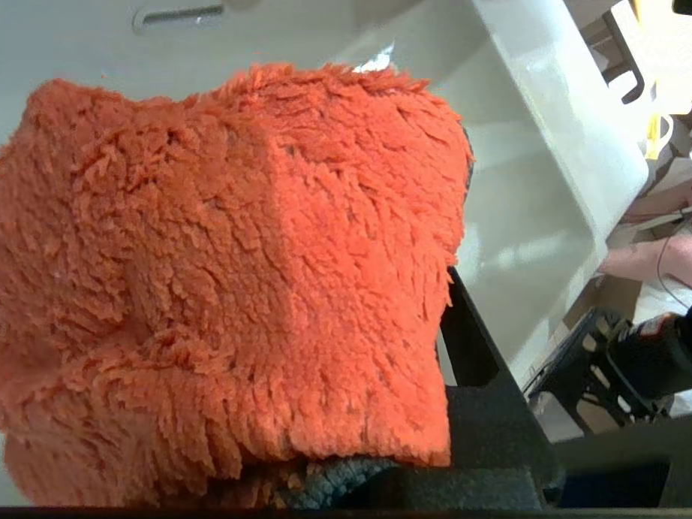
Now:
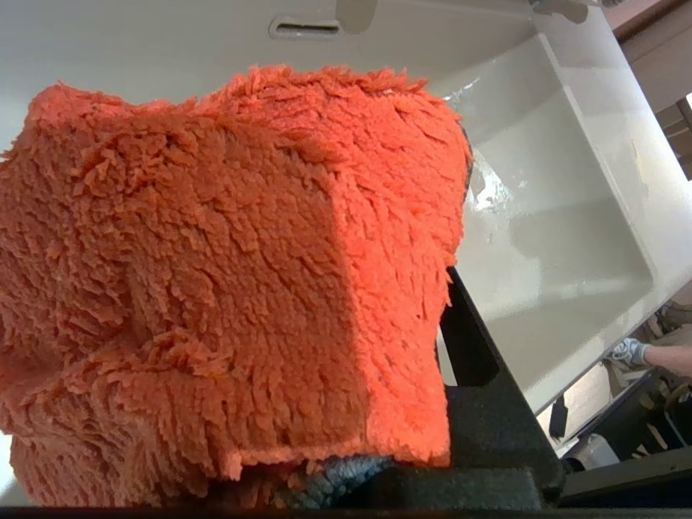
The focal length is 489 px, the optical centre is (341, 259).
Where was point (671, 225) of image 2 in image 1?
[603, 159]
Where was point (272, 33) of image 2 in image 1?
[137, 26]
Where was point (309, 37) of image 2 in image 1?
[192, 23]
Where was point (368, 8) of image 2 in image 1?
out of view
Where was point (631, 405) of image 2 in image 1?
[575, 349]
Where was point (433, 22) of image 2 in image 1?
out of view
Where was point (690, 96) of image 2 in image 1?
[614, 8]
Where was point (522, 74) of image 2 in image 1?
[444, 24]
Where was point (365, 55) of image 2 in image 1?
[264, 31]
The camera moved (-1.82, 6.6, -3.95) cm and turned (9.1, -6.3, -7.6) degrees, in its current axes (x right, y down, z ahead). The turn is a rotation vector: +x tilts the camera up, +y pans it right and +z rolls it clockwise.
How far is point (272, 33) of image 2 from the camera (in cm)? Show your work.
Match in image 1: (137, 26)
Lens distortion: small
Corrected for the turn = (137, 26) rotated by (-9.1, 6.3, 7.6) degrees = (232, 103)
Shift in y = 103 - 33 = 70 px
Pixels from centre = 103 - 259 = -156 px
Depth = (focal length * move down - pixels from centre * move ahead) / shift = (489 * 6.6 - (-156) * (-3.95)) / 70 = (3227.4 - 616.2) / 70 = 2611.2 / 70 = 37.3 cm
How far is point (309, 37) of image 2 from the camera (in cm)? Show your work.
Match in image 1: (192, 23)
Lens distortion: small
Corrected for the turn = (192, 23) rotated by (-9.1, 6.3, 7.6) degrees = (281, 104)
Shift in y = 104 - 37 = 67 px
Pixels from centre = 104 - 259 = -155 px
Depth = (focal length * move down - pixels from centre * move ahead) / shift = (489 * 6.6 - (-155) * (-3.95)) / 67 = (3227.4 - 612.25) / 67 = 2615.15 / 67 = 39.0 cm
